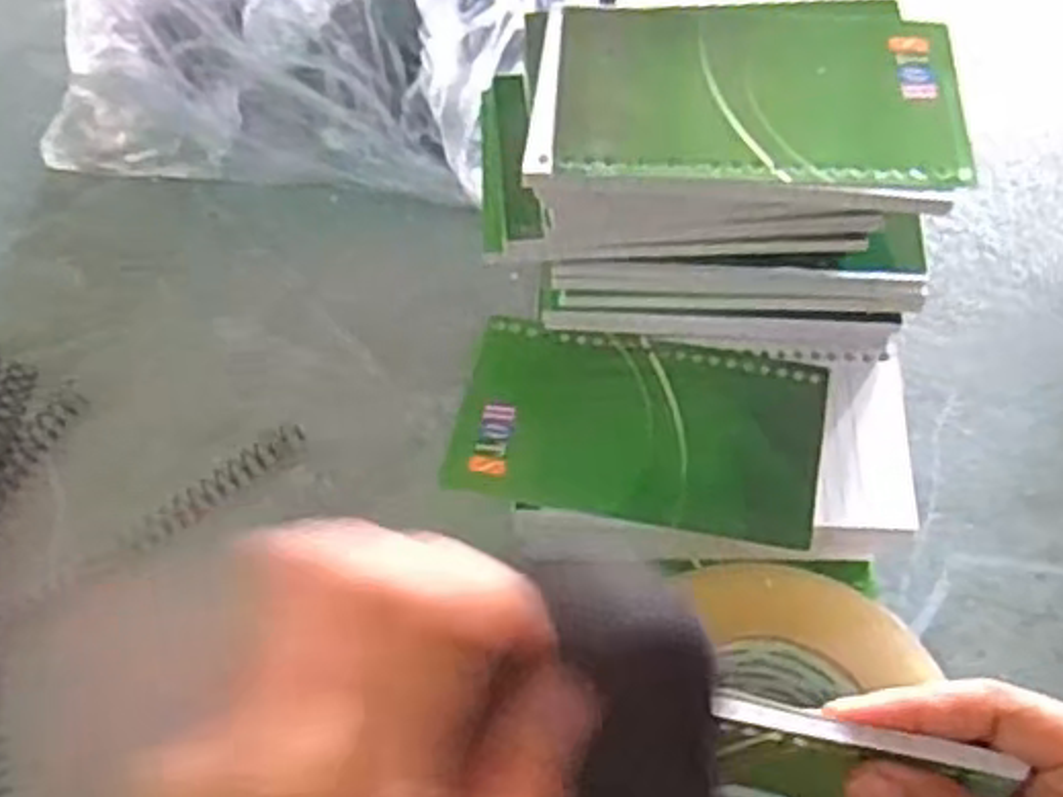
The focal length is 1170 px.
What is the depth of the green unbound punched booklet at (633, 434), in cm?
41.8
